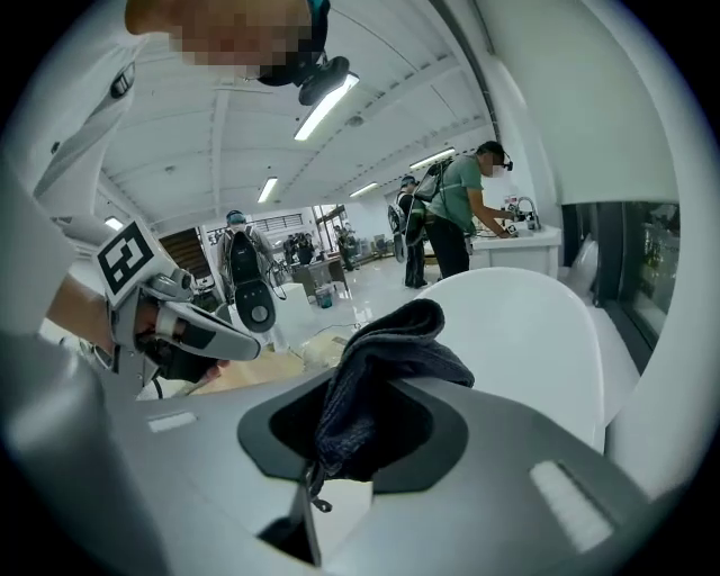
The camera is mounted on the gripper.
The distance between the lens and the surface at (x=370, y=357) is 91 mm.
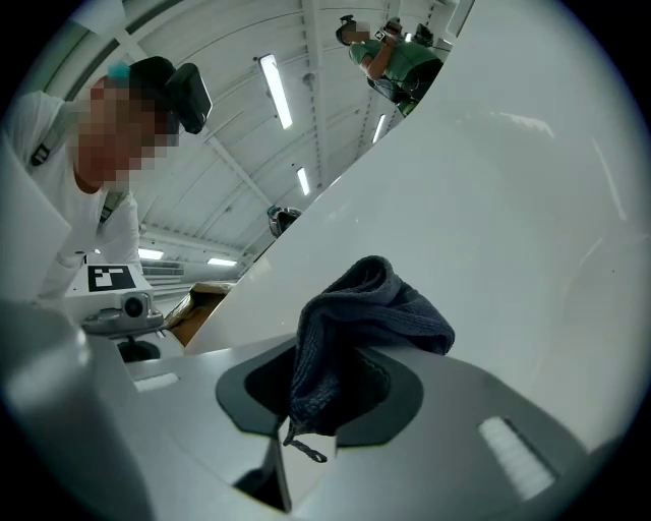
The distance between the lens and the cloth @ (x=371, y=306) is 89 mm.
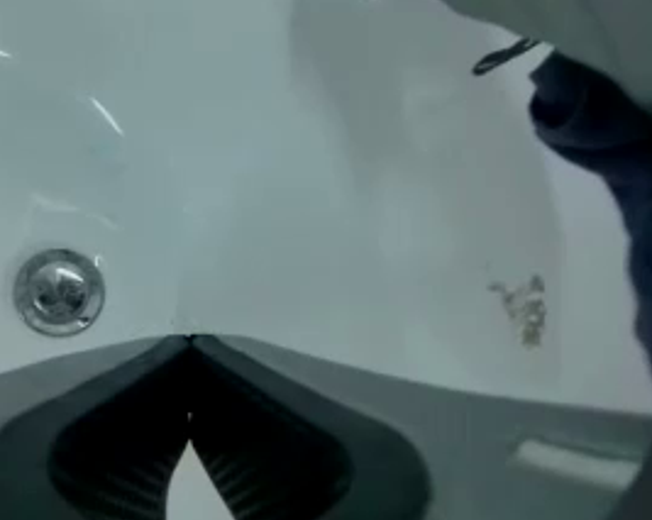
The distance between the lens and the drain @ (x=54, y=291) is 238 mm.
